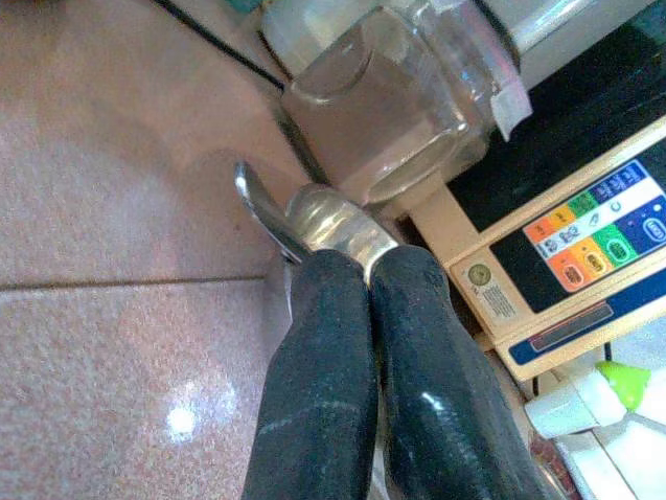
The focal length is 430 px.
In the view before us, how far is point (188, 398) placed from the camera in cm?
11.9

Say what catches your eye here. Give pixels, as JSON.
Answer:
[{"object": "spoon", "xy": [313, 213]}]

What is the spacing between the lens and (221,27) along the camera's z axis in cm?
33.3

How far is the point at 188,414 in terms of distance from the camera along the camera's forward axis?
0.12 metres

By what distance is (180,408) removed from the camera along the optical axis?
11.5 cm

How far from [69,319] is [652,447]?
0.59 metres

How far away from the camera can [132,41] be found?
207 mm

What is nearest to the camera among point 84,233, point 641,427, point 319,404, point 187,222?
point 319,404

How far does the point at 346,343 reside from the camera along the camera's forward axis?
0.06m

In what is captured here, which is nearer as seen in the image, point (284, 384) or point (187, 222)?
point (284, 384)

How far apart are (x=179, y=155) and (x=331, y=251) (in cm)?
12.1

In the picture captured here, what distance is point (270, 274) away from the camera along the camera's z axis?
18.1 cm

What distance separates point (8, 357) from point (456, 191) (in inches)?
14.20

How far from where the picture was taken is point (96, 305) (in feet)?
0.37

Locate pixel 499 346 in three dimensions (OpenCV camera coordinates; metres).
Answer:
(0.149, 0.087, 0.374)

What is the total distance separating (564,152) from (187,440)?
1.191ft

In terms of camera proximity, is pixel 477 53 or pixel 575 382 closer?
pixel 477 53

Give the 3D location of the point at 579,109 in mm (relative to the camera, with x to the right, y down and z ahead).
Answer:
(208, -119, 349)
